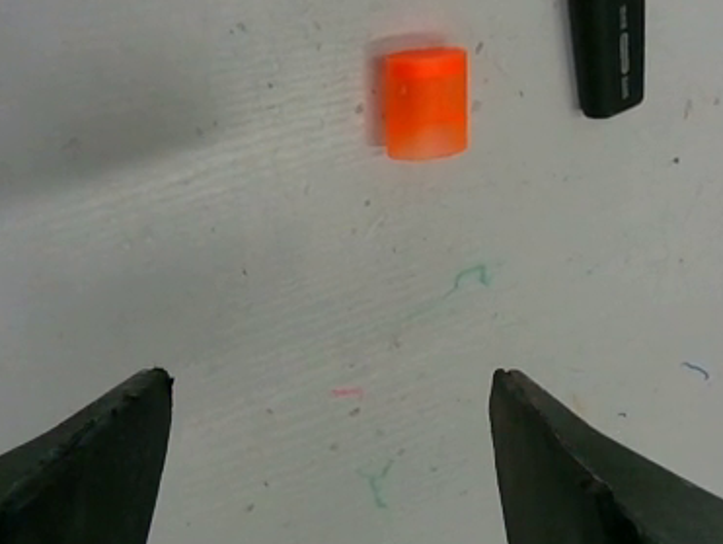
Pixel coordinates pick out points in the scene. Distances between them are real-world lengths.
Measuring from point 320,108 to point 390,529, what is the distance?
179 millimetres

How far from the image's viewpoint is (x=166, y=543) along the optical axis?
0.877ft

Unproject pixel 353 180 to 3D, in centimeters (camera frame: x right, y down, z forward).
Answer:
(-0.2, -2.9, 23.9)

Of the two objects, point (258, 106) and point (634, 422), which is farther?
point (634, 422)

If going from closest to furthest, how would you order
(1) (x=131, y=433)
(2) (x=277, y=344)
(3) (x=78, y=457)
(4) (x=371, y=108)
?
(3) (x=78, y=457) → (1) (x=131, y=433) → (4) (x=371, y=108) → (2) (x=277, y=344)

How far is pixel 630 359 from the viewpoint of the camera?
33.4 cm

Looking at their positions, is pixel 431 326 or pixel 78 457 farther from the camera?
pixel 431 326

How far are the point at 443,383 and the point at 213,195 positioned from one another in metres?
0.120

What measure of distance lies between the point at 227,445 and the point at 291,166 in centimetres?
9.9

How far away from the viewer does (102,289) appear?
220 millimetres

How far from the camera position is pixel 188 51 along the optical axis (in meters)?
0.202

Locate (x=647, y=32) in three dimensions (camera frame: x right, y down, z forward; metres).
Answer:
(0.102, -0.085, 0.263)

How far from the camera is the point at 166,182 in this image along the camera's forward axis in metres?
0.214

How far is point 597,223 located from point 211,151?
15.4cm

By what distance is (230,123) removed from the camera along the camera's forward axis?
0.705 ft

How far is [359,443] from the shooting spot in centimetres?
28.6

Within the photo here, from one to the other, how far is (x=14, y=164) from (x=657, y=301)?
0.256 m

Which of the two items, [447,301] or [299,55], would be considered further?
[447,301]

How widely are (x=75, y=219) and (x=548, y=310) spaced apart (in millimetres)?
180

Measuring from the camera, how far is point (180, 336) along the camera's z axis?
0.775 ft

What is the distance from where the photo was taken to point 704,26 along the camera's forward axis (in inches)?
10.77

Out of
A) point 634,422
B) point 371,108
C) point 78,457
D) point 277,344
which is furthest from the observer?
point 634,422

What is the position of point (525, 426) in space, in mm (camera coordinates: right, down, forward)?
(26, 25, 121)
